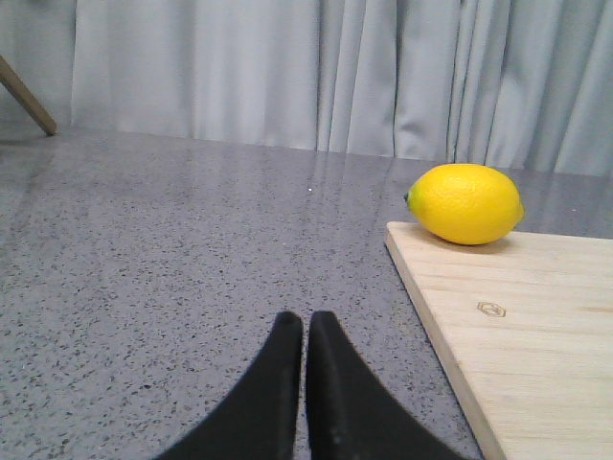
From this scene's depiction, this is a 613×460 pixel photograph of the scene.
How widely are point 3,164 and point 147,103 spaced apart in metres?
0.231

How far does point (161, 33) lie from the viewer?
0.667 m

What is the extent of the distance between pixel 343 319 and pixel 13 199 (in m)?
0.329

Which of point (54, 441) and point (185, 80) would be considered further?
point (185, 80)

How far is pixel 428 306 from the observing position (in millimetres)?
292

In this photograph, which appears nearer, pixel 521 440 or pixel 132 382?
pixel 521 440

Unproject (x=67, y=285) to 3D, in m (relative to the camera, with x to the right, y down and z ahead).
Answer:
(-0.155, 0.048, 0.309)

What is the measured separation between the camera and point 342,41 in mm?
675

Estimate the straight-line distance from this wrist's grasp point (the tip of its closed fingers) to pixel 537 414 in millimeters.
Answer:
153

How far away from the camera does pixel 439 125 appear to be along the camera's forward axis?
71.9 centimetres

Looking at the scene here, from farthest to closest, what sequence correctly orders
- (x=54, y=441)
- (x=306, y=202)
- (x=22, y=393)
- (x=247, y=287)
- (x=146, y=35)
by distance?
(x=146, y=35)
(x=306, y=202)
(x=247, y=287)
(x=22, y=393)
(x=54, y=441)

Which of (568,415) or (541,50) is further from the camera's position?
(541,50)

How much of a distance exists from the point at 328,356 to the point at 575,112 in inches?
30.28

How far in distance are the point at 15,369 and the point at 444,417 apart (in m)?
0.211

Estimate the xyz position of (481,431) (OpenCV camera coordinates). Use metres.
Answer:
(0.077, 0.098, 0.211)

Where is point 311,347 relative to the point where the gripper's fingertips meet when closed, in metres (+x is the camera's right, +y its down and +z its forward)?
(0.001, -0.005, -0.020)

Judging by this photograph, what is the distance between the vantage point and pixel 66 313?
0.280 meters

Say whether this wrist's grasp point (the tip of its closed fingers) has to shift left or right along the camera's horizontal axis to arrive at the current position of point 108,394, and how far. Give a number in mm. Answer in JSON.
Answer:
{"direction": "left", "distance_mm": 93}

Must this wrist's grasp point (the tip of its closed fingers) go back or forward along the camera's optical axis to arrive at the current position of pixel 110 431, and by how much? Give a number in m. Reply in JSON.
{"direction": "forward", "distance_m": 0.088}

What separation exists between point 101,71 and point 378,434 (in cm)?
72.4

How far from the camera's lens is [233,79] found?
2.300ft

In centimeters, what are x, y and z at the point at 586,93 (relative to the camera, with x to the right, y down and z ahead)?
(41.4, -17.4, 70.6)

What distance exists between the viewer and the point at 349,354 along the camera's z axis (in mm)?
91

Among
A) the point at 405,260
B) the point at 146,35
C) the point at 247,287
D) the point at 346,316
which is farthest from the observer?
the point at 146,35

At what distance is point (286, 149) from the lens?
2.370 feet

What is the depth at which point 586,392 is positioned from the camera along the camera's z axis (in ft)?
0.756

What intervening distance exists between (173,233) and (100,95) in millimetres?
399
